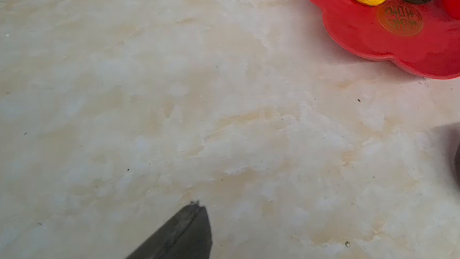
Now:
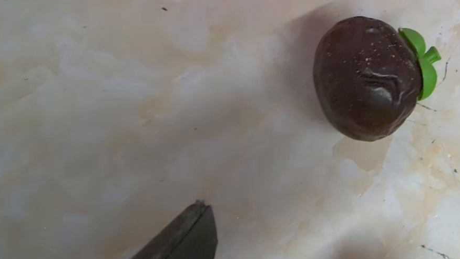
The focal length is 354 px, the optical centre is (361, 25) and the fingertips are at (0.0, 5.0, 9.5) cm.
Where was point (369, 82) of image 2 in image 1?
out of view
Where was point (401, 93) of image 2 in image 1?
out of view
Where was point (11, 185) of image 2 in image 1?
[267, 177]
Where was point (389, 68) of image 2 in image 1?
out of view
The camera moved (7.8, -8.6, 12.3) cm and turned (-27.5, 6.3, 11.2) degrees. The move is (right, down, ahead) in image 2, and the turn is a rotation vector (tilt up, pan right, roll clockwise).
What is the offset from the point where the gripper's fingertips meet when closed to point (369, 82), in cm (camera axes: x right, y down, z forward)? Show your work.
Match in image 1: out of view, so can't triangulate
Depth by eye ≈ 16.9 cm
Right of the camera ≈ 0.4 cm
Down from the camera ≈ 2.5 cm
Offset = (right, down, depth) − fingertips = (0.4, 2.5, 16.9) − (0.0, 5.0, 9.5) = (0.4, -2.5, 7.4) cm
Between the fingers? no
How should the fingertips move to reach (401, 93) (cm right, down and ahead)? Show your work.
Match in image 1: out of view, so can't triangulate
Depth by eye ≈ 17.3 cm
Right of the camera ≈ 2.0 cm
Down from the camera ≈ 3.1 cm
Offset = (right, down, depth) − fingertips = (2.0, 3.1, 17.3) − (0.0, 5.0, 9.5) = (2.0, -1.9, 7.8) cm
Between the fingers? no
